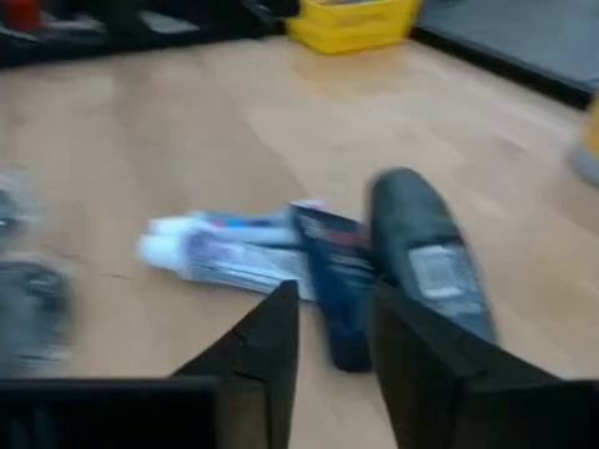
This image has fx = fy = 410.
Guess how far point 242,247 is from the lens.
0.216 meters
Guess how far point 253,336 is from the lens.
0.072 meters
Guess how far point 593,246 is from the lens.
0.246 meters
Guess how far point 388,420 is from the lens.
0.161 meters
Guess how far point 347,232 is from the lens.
0.226 meters
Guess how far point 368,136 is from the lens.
0.344 meters
